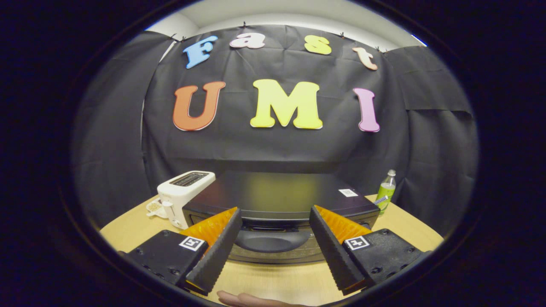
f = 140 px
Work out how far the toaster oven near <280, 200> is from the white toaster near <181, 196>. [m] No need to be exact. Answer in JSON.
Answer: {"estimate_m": 0.24}
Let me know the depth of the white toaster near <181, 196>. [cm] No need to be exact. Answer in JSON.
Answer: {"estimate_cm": 25}
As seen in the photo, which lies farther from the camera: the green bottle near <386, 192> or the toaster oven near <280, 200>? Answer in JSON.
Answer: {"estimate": "green bottle"}
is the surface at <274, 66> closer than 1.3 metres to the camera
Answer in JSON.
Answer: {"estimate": true}
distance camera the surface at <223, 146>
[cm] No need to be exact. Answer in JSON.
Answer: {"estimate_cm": 59}
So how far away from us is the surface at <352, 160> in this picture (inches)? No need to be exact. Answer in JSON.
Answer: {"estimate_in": 25}
